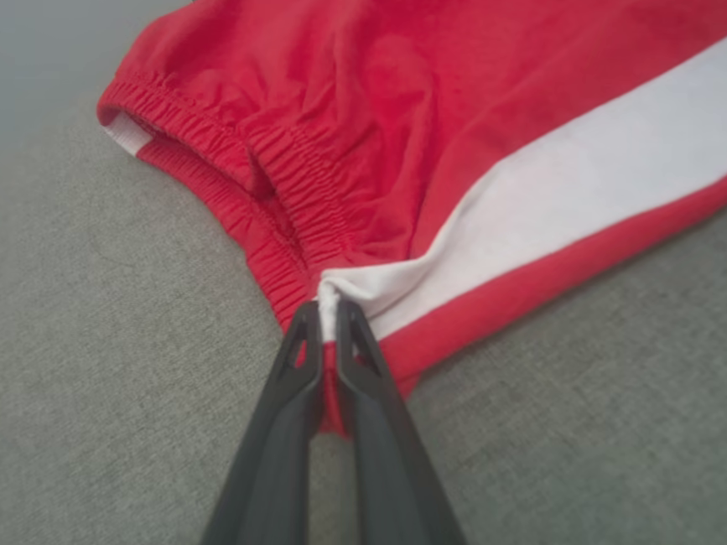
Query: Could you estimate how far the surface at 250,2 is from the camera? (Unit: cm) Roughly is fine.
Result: 19
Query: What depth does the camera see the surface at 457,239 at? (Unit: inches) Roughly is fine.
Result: 5
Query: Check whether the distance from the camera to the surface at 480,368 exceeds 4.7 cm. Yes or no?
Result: yes
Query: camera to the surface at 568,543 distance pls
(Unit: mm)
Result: 98
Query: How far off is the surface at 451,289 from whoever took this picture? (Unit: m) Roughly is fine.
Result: 0.12
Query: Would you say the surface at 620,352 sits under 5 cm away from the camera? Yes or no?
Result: no
